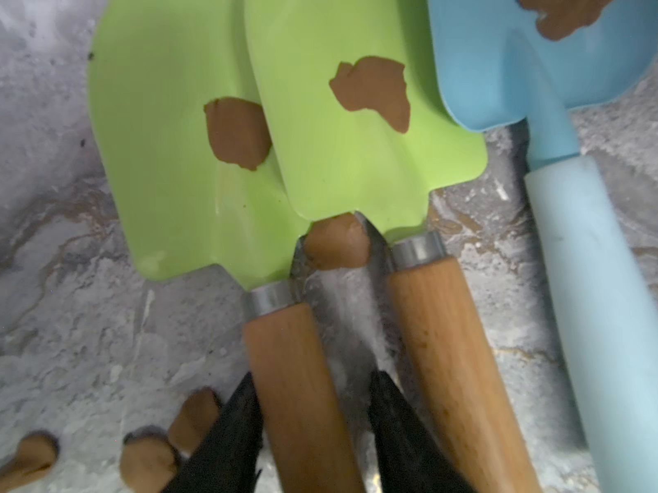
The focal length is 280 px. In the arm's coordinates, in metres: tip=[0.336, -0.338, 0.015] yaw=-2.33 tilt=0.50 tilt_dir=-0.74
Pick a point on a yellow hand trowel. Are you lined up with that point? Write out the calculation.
Yellow hand trowel: at (202, 211)
Spot straight below the gripper: (321, 389)
Error right in the image ≈ -0.038 m
Error up in the image ≈ 0.058 m
Image right, in the arm's axes = (cos(yaw), sin(yaw)) = (cos(-2.33), sin(-2.33)) = (-0.688, -0.725)
Image up, in the arm's axes = (-sin(yaw), cos(yaw)) = (0.725, -0.688)
Move = error right * image right + error up * image up = -0.038 * (-0.688, -0.725) + 0.058 * (0.725, -0.688) = (0.068, -0.012) m
Goal = tip + move = (0.336, -0.338) + (0.068, -0.012) = (0.404, -0.350) m
Length of the move = sqrt(0.068^2 + (-0.012)^2) = 0.069 m
Lined up (within 0.02 m)? 0.069 >= 0.02, so no
